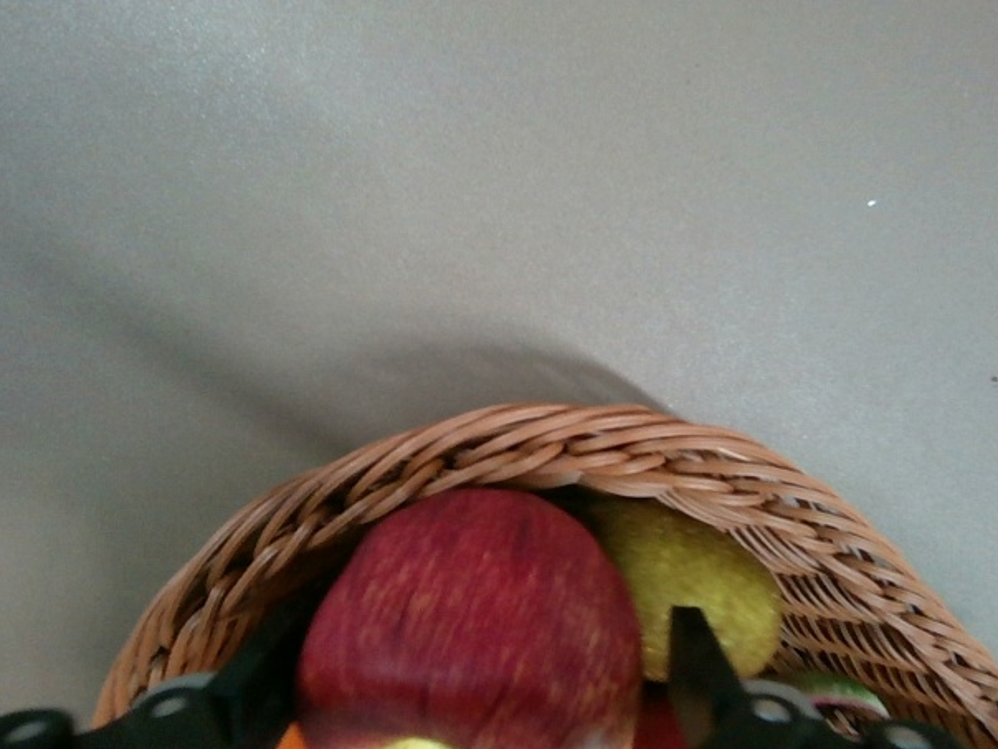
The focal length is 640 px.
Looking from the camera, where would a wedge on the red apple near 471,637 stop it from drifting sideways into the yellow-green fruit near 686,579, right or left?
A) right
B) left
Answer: A
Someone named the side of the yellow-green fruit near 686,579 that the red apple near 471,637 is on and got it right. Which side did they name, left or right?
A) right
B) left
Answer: B
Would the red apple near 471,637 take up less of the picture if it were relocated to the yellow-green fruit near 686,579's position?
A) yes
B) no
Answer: A
